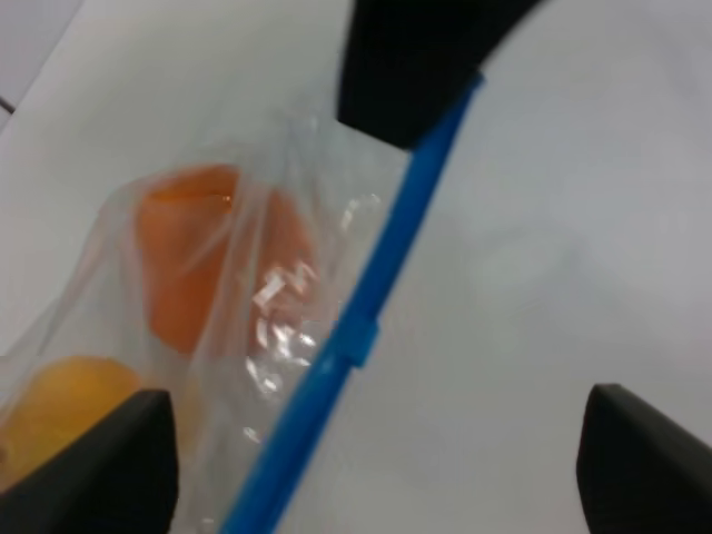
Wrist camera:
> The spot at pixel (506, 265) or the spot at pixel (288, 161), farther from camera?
spot at pixel (288, 161)
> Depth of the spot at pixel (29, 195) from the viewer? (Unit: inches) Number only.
14.2
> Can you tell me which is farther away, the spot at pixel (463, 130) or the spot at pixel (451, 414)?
spot at pixel (463, 130)
